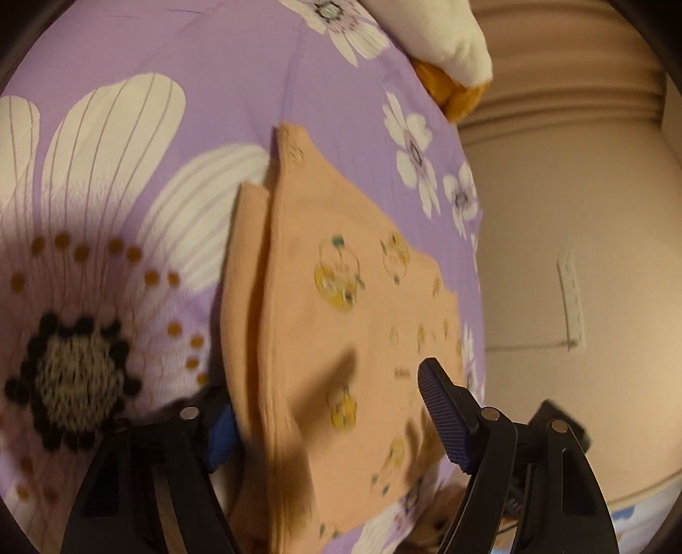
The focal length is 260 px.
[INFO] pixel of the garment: (341, 320)
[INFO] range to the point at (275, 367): 8.4 cm
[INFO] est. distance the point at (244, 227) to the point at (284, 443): 8.0 cm
